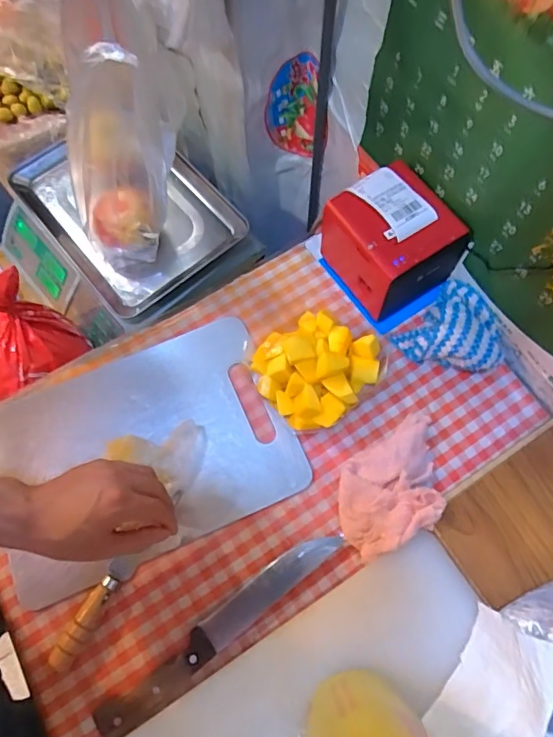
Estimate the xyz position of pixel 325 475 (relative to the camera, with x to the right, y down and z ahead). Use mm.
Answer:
(56, 122, 575)

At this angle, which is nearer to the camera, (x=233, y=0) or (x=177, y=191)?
(x=233, y=0)

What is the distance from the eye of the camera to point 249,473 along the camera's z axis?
57.9 centimetres

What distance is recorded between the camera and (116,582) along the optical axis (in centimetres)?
52.4

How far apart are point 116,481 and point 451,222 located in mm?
435

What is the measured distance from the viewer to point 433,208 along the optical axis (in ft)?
1.860

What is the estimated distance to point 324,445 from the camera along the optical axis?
0.590 metres

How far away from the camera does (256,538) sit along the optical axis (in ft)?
1.804

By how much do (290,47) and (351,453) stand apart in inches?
19.84

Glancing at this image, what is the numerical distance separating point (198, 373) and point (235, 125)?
15.20 inches

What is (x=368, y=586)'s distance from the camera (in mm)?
521

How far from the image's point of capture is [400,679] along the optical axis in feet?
1.589

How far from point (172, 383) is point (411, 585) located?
0.350m

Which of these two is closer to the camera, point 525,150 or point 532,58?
point 532,58

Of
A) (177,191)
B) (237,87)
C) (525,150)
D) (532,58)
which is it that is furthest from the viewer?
(177,191)

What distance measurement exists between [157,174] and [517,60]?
423 mm

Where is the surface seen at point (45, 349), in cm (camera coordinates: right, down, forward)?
(-30.1, -2.5, 66.0)

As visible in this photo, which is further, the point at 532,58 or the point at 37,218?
the point at 37,218

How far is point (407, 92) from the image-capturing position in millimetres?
532

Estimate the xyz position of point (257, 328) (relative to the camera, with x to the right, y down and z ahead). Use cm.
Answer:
(-2.4, -5.0, 63.4)

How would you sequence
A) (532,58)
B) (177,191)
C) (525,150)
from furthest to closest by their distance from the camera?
(177,191)
(525,150)
(532,58)

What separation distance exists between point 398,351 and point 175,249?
0.357 meters

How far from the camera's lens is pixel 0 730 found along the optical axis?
0.522 metres
